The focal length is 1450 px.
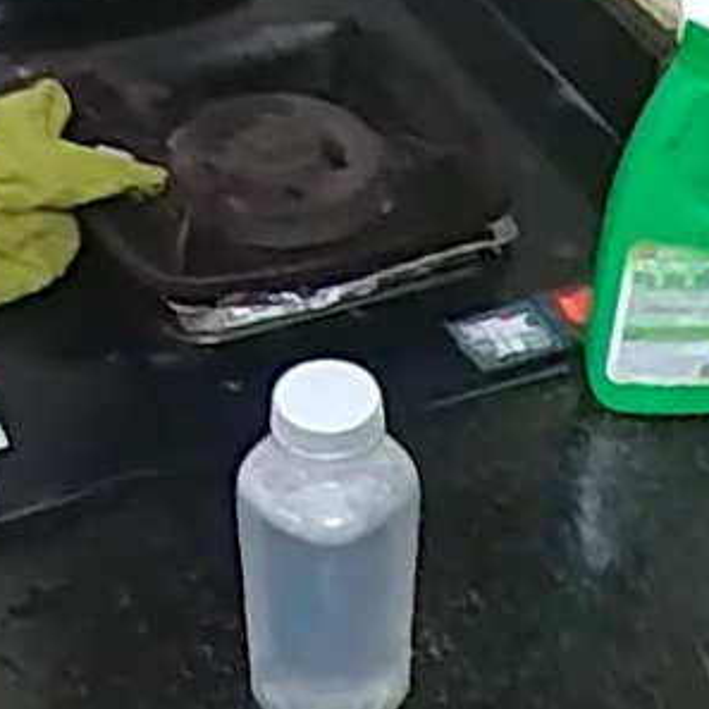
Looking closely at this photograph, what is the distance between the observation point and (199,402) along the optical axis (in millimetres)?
804

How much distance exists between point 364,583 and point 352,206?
0.289 metres

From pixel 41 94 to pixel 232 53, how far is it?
13.8cm

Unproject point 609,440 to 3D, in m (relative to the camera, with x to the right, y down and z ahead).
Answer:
(0.135, 0.045, 0.764)

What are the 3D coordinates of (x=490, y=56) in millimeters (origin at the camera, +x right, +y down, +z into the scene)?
(99, -214, 1093)

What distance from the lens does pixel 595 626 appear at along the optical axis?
26.45 inches

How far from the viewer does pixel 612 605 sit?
68.1 centimetres

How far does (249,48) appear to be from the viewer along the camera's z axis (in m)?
0.957

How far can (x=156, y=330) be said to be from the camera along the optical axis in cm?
80.5

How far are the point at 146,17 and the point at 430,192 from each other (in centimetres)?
35.9

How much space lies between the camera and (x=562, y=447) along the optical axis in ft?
2.462

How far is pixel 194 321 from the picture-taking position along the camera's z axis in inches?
31.49

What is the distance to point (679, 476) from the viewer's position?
0.748m

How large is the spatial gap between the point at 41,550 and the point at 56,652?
70mm

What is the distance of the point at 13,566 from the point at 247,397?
0.154 m

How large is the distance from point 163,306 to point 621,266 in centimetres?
24.4

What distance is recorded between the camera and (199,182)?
0.882m

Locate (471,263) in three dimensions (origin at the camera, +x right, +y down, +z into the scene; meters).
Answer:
(0.067, -0.050, 0.838)
